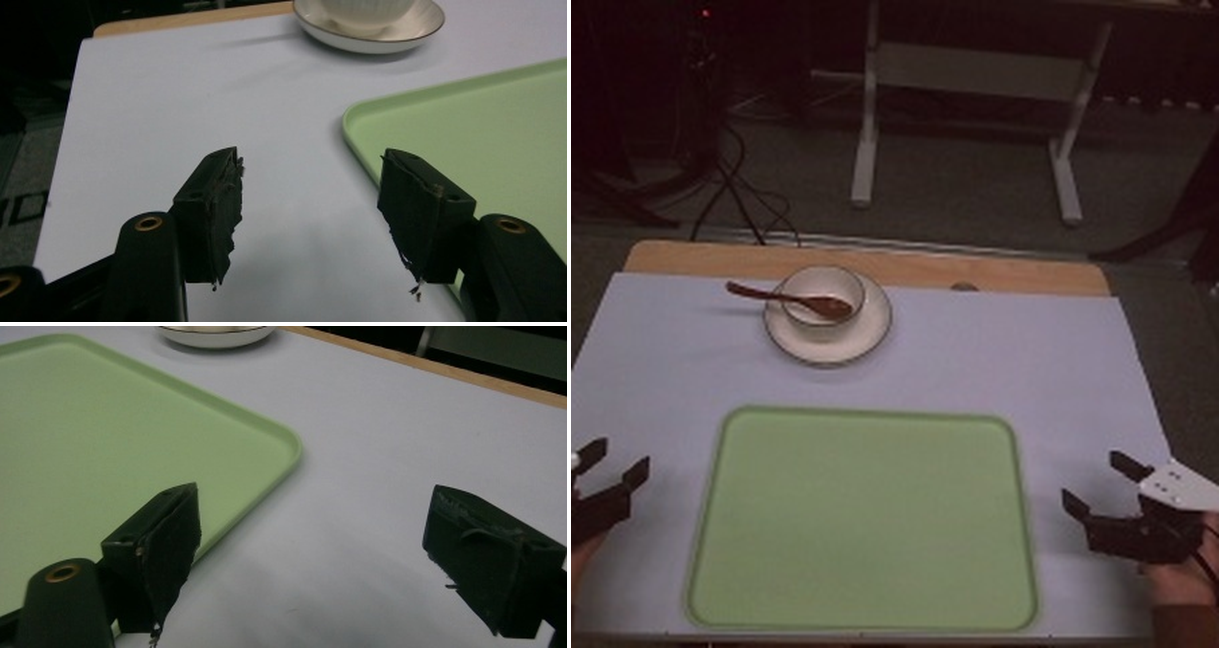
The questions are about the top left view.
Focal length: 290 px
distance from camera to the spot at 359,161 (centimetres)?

22.4 centimetres

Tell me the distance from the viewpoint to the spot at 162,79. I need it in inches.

11.6 inches

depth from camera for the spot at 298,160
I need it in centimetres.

22.4 centimetres

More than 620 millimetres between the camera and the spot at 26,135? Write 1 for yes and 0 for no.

1

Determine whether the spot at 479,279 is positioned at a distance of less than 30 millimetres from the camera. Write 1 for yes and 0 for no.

0

